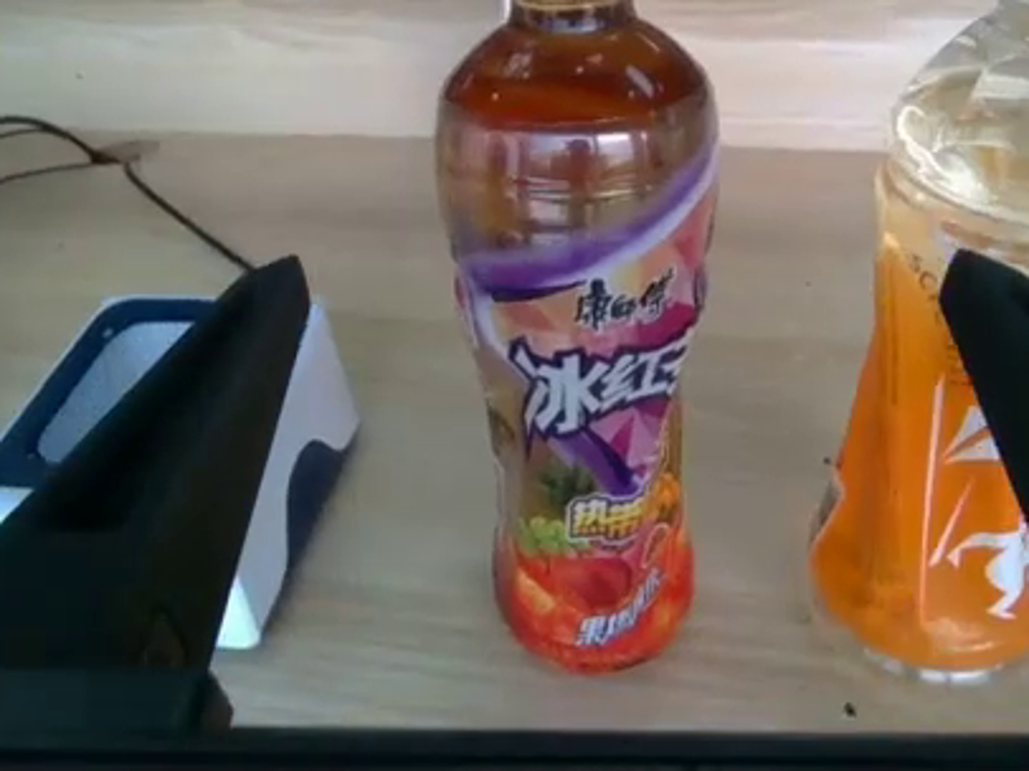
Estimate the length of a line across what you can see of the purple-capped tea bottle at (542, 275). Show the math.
Real size: about 5.4 cm
Edge pixels: (454, 275), (705, 275)
Size in pixels = 705 - 454 = 251 px
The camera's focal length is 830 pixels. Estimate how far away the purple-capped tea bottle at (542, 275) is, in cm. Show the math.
Depth = focal length * real size / size in pixels = 830 * 5.4 / 251 = 17.9 cm
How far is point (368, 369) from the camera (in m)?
0.377
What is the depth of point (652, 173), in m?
0.156
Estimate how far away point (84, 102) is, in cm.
63.1
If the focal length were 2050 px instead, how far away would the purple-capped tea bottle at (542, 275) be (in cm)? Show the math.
Depth = focal length * real size / size in pixels = 2050 * 5.4 / 251 = 44.1 cm
